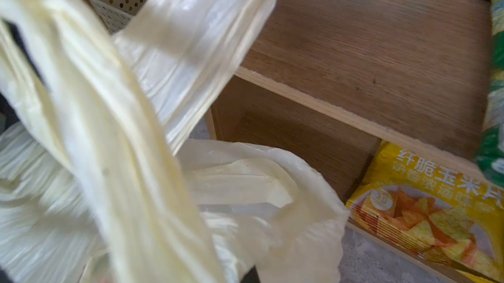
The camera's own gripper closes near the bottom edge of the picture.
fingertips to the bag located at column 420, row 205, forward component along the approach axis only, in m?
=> 0.123
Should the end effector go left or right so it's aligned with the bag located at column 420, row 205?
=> right
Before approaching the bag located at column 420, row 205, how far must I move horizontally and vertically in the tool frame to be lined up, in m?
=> 0.183 right, 0.089 down
